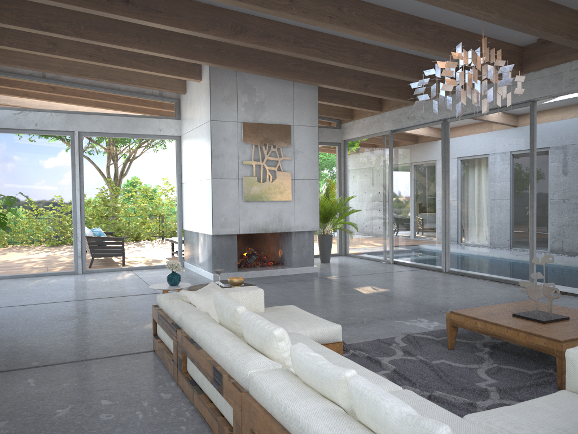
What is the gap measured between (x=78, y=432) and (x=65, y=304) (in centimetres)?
406

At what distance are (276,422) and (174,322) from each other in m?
1.93

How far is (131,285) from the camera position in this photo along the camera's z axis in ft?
26.6

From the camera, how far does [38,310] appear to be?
627 cm

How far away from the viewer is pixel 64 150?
935 cm

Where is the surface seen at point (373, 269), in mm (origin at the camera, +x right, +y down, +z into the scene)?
(1623, 997, 9562)

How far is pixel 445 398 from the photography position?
325cm

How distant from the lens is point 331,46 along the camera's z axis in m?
7.23

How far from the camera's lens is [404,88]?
927 cm

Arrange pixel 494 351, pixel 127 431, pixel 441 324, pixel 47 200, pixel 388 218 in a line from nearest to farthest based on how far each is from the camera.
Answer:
pixel 127 431 → pixel 494 351 → pixel 441 324 → pixel 47 200 → pixel 388 218

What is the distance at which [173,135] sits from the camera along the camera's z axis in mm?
10140

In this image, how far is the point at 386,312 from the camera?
19.4 feet

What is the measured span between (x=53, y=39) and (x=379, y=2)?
5000mm

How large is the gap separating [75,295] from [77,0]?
156 inches

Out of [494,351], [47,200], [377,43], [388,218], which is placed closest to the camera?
[494,351]

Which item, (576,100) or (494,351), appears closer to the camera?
(494,351)

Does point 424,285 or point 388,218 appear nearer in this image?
point 424,285

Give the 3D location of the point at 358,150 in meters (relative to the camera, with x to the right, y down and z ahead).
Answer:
(1.58, -1.51, 11.32)

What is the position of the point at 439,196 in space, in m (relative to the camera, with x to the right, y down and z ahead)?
(2.75, -0.38, 9.12)

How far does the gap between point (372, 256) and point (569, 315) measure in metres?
6.83

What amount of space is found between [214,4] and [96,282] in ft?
15.9

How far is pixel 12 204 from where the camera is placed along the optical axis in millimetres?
9006

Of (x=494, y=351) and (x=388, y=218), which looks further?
(x=388, y=218)
